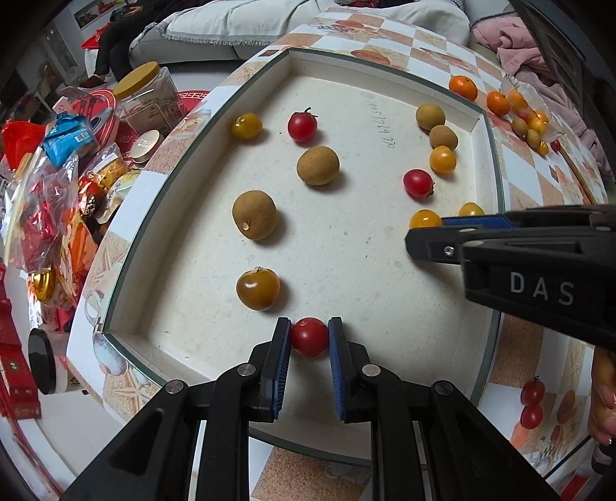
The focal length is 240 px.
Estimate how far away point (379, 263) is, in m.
0.139
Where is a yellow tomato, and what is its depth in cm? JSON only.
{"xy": [246, 127], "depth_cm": 15.0}
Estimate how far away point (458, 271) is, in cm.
13.9
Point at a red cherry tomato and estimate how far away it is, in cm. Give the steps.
Pixel: (308, 334)
Endpoints: (309, 317), (309, 357)
Size in pixels = 357 − 317 = 40 px
Actual size ≈ 2.0 cm
Distance from the camera = focal length × actual size ÷ size in pixels = 240 × 2.0 ÷ 40 = 12.0 cm
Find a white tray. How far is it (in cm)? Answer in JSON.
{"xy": [176, 317], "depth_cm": 13.0}
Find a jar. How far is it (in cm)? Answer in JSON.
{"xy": [146, 94], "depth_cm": 27.6}
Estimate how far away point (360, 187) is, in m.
0.153
